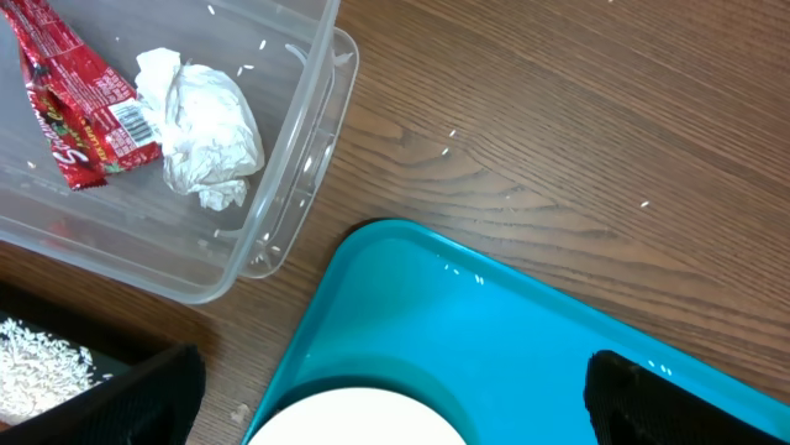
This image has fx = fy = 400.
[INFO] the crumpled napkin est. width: 2 inches
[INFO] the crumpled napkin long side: 4 inches
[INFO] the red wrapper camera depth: 9 inches
